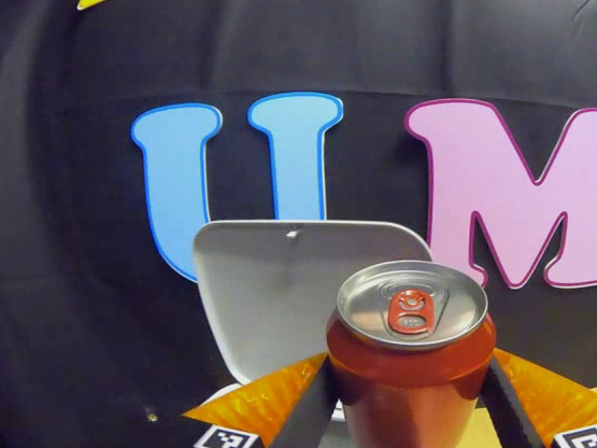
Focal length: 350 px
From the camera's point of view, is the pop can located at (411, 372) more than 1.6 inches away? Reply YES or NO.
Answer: YES
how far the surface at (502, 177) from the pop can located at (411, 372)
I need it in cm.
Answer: The distance is about 39.4 centimetres.
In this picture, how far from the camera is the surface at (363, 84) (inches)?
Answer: Depth: 16.6 inches.
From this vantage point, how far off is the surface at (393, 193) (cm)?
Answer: Close to 43.6 centimetres.
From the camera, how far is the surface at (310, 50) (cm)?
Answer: I'd say 43.3 centimetres.
